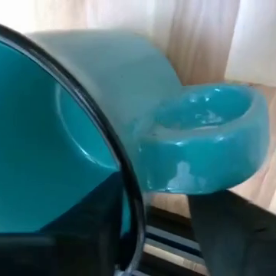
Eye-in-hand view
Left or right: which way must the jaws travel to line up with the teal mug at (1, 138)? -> left
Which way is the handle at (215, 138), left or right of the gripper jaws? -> right
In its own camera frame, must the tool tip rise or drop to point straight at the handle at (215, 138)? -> up
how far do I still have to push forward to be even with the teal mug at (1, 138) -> approx. 3.9 cm
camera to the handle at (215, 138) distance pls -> approx. 7.6 cm
